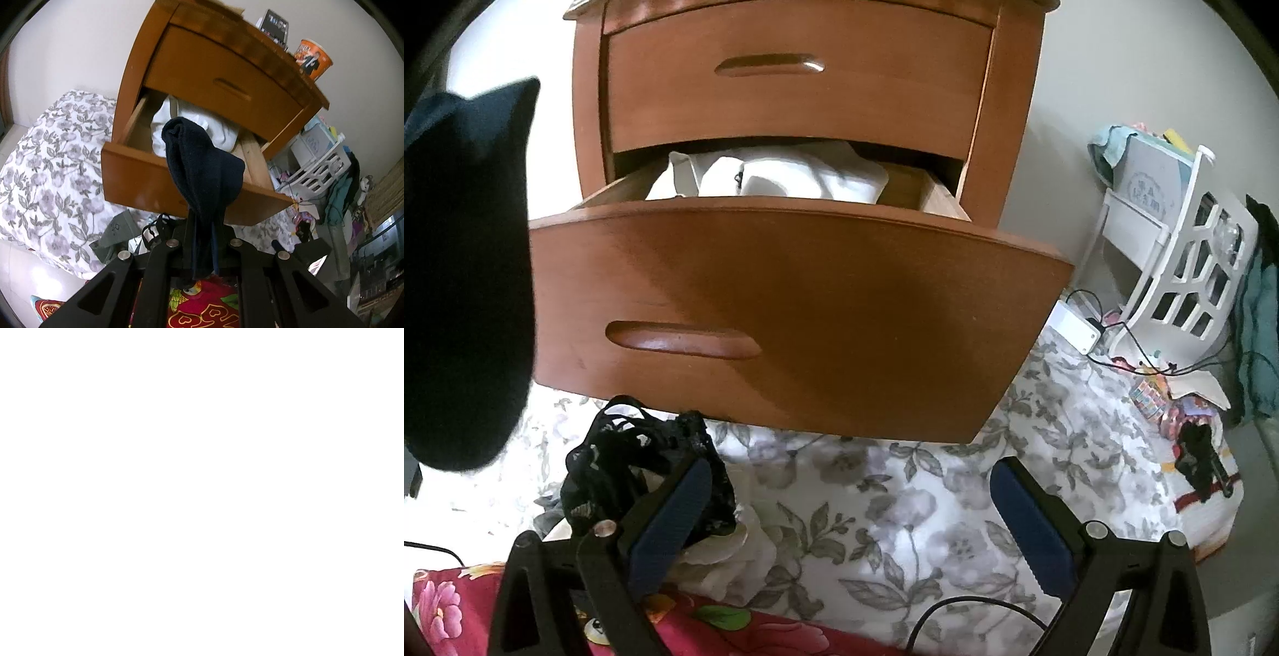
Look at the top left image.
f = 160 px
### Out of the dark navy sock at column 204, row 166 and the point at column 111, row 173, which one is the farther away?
It's the point at column 111, row 173.

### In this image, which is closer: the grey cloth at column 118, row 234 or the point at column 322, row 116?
I'd say the grey cloth at column 118, row 234.

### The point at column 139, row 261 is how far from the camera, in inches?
Approximately 2.5 in.

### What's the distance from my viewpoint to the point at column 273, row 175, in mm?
I'd estimate 778 mm.

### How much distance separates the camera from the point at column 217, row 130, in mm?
Roughly 395 mm.

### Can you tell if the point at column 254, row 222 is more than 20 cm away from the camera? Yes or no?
yes

